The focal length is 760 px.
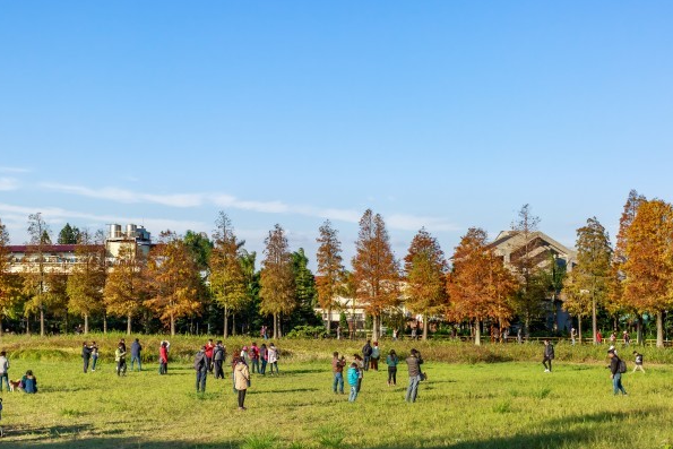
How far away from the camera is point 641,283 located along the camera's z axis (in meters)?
55.9

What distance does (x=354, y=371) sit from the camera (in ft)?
77.2

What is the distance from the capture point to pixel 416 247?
70.7 meters

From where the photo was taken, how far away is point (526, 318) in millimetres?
66266

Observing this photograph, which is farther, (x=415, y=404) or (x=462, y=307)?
(x=462, y=307)

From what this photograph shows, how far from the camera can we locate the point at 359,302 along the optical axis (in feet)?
231

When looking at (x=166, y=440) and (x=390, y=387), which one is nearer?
(x=166, y=440)

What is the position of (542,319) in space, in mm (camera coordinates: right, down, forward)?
(21723, 10064, 80337)

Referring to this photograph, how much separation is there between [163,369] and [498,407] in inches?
755

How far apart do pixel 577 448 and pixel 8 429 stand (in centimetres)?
1327

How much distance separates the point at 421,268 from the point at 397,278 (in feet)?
8.22

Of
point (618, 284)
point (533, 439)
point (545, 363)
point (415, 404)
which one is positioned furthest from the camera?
point (618, 284)

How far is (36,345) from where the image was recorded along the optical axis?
49051mm

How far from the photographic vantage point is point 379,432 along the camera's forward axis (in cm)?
1692

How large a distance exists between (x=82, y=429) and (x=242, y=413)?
4.65 m

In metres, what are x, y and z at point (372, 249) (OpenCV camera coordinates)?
(3.18, 2.21, 66.73)

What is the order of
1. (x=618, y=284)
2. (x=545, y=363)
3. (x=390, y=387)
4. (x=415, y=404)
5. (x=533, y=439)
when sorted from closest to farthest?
(x=533, y=439), (x=415, y=404), (x=390, y=387), (x=545, y=363), (x=618, y=284)

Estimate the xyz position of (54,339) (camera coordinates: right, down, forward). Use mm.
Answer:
(-19090, 7825, 50453)

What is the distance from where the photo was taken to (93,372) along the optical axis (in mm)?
35976

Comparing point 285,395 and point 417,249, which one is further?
point 417,249

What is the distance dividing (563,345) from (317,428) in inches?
1397

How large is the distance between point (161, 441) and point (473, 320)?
59.7 metres

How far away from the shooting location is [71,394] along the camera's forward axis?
26.3 meters
